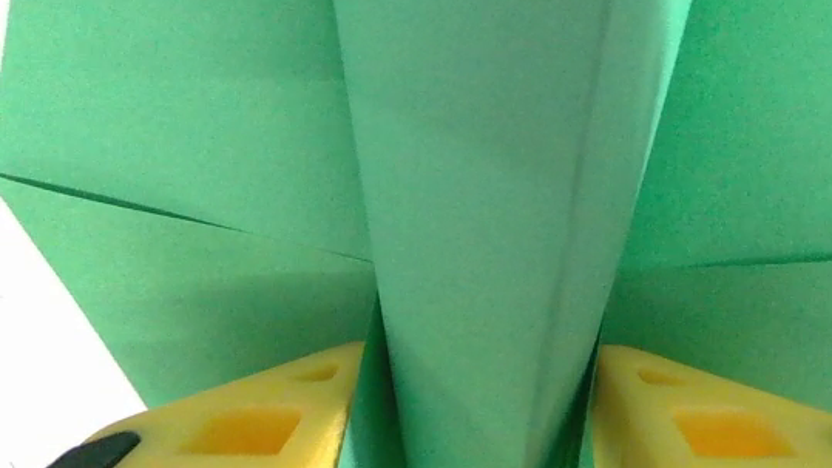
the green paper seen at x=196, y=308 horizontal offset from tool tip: left 4.4 cm
